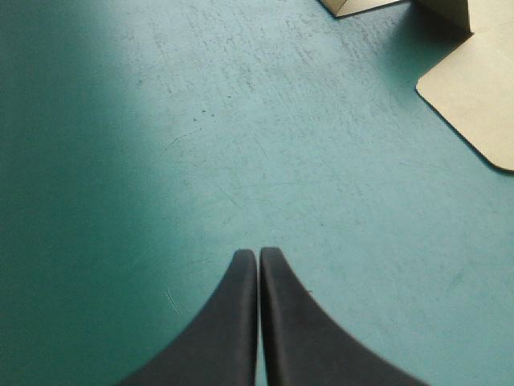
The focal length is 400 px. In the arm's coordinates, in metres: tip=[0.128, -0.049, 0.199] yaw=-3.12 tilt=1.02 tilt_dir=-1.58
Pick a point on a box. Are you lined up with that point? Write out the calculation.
Box: pixel (474, 96)
Where the gripper would land, going straight down: (245, 375)
Offset right in the image ≈ 0.213 m
Offset up in the image ≈ 0.231 m
Image right, in the arm's axes = (cos(yaw), sin(yaw)) = (cos(-3.12), sin(-3.12)) = (-1.000, -0.022)
Image up, in the arm's axes = (-sin(yaw), cos(yaw)) = (0.022, -1.000)
Move = offset right × image right + offset up × image up = 0.213 × (-1.000, -0.022) + 0.231 × (0.022, -1.000) = (-0.208, -0.236) m
New position = tip + move = (0.128, -0.049) + (-0.208, -0.236) = (-0.080, -0.285) m
Length of the move = √((-0.208)² + (-0.236)²) = 0.315 m
Lined up (within 0.02 m)? 0.315 ≥ 0.02, so no
